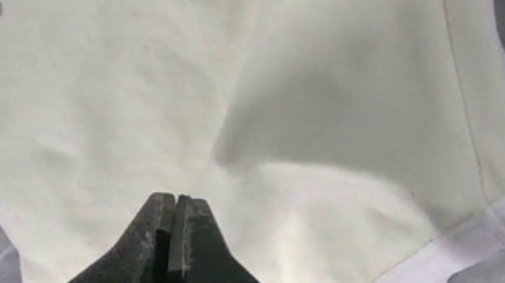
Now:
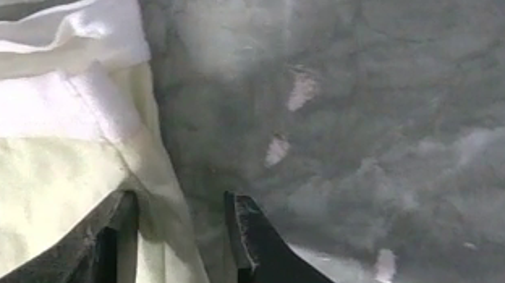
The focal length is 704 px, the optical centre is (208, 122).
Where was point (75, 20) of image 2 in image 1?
out of view
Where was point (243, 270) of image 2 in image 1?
on the gripper
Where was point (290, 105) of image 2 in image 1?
out of view
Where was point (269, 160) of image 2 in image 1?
out of view
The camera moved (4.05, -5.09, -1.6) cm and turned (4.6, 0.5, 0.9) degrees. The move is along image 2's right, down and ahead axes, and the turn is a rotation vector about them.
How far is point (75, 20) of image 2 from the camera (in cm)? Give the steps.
In image 1: out of view, so can't triangulate
Depth by eye ≈ 14.6 cm
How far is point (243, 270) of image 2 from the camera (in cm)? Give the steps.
In image 1: it moves with the camera, so can't triangulate
Depth by eye ≈ 10.3 cm
